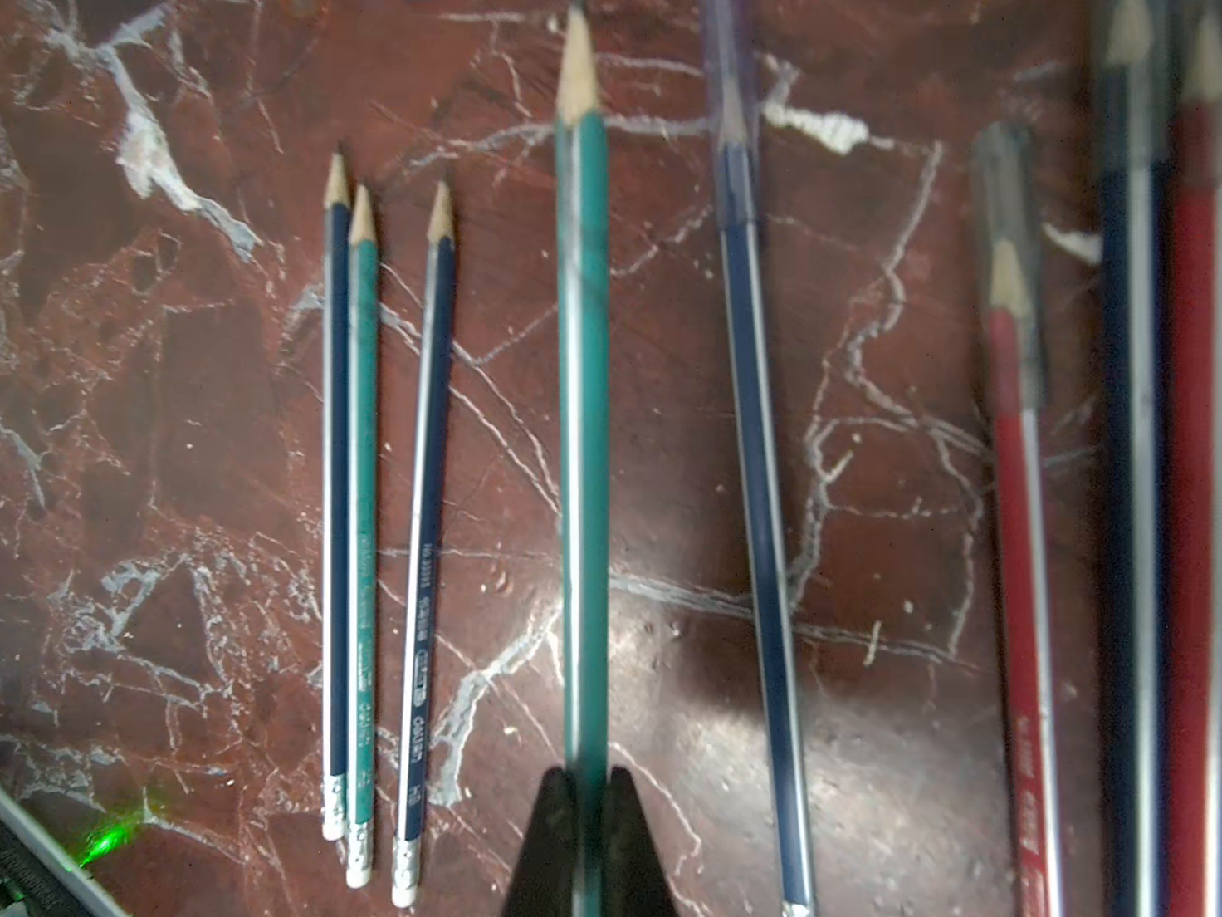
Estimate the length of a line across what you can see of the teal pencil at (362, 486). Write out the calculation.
Real span ≈ 18.5 cm
Endpoints: (362, 184), (362, 886)
Apparent span = 886 − 184 = 702 px
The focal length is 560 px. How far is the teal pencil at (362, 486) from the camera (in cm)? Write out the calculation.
Depth = focal length × real span / apparent span = 560 × 18.5 / 702 = 14.8 cm
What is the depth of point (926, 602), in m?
0.114
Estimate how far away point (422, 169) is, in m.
0.144
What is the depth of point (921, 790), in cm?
11.8
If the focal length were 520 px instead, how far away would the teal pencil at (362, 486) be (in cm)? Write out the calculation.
Depth = focal length × real span / apparent span = 520 × 18.5 / 702 = 13.7 cm
